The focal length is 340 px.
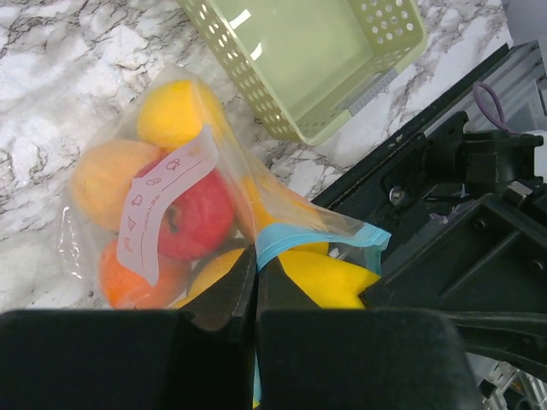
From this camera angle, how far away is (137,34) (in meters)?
0.332

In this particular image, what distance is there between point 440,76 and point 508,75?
0.548ft

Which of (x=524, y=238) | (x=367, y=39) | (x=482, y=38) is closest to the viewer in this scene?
(x=524, y=238)

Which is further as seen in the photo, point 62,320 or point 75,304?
point 75,304

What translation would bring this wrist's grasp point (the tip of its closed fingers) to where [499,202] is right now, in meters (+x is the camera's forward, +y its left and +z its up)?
(0.017, -0.118, 0.022)

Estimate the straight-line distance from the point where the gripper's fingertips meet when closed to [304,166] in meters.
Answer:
0.295

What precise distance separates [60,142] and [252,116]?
0.199 meters

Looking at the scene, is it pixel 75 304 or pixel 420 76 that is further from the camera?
pixel 420 76

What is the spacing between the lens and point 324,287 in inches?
6.25

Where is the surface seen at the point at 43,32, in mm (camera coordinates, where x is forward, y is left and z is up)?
(300, 211, 159)

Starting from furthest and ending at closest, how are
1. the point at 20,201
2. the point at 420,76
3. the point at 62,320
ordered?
the point at 420,76, the point at 20,201, the point at 62,320

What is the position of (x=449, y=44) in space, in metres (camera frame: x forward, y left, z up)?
(0.512, -0.268, 0.254)

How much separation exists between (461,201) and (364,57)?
0.937 ft

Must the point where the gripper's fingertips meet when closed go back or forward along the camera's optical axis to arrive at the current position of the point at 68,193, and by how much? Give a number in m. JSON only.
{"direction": "forward", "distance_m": 0.169}

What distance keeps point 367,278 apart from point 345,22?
377 mm

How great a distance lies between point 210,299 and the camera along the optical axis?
85 mm

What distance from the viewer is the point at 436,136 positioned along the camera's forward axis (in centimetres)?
51.5

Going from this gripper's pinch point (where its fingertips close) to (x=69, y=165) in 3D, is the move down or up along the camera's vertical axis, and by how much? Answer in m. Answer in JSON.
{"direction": "up", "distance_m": 0.061}

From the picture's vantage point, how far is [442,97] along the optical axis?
20.47 inches

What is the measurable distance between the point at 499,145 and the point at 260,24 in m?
0.310

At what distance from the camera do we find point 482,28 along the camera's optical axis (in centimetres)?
53.8

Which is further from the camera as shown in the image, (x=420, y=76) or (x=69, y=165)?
(x=420, y=76)

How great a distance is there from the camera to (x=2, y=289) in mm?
312

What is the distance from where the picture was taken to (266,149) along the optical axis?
15.98 inches

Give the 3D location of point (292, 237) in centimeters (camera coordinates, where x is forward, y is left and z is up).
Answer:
(12.5, -0.6, -1.0)

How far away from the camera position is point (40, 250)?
321 millimetres

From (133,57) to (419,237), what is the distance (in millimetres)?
465
